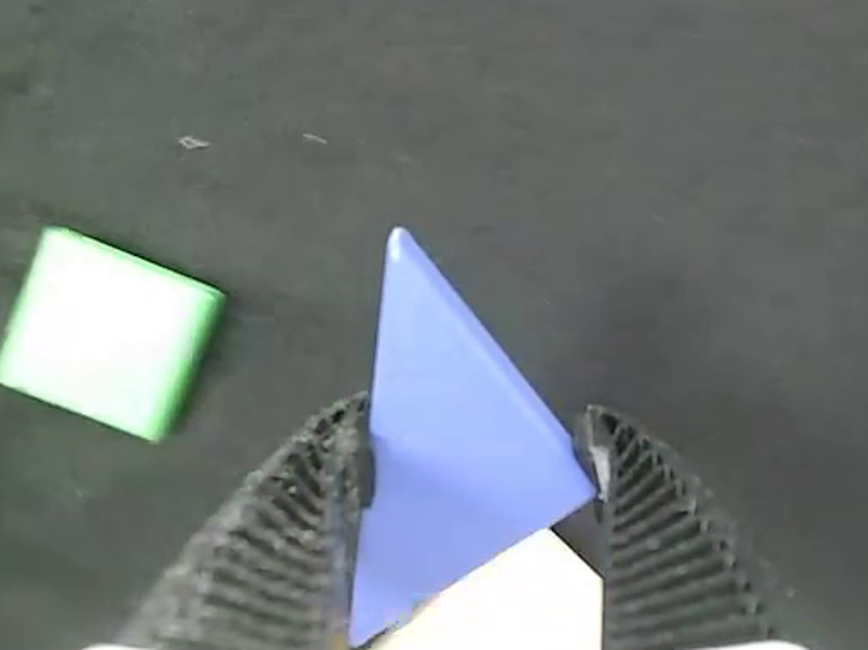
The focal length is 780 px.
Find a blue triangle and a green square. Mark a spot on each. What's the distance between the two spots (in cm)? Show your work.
Blue triangle: pixel (440, 358), depth ≈ 11.5 cm
Green square: pixel (107, 332), depth ≈ 16.4 cm
Offset across the image ≈ 7.4 cm
Depth offset = 16.4 - 11.5 = 4.9 cm
Straight-line distance = √(offset across the image² + depth offset²) = √(7.4² + 4.9²) = 8.9 cm
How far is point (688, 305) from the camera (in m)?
0.181
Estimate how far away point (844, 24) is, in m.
0.176
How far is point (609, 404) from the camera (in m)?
0.183
